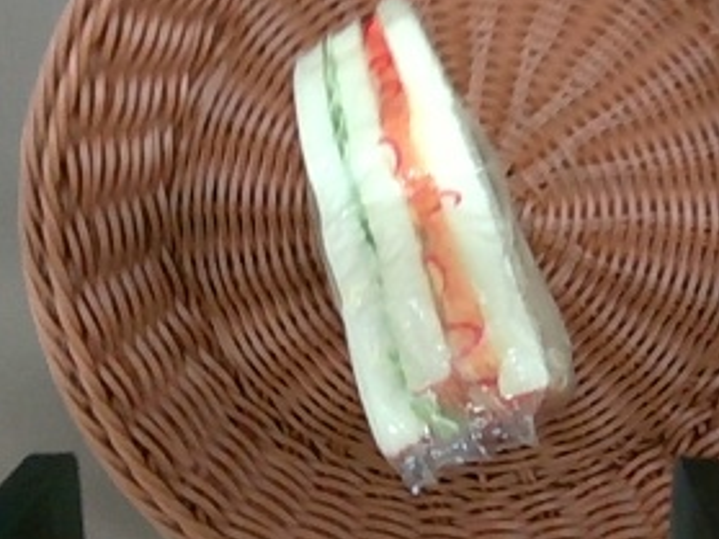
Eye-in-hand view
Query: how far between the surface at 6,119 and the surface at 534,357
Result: around 234 millimetres
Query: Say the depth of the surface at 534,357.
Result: around 256 millimetres
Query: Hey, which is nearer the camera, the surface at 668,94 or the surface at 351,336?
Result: the surface at 351,336
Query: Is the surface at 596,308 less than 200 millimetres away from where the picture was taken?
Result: nope
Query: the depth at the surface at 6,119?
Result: around 387 millimetres
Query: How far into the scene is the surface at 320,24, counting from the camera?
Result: around 350 millimetres
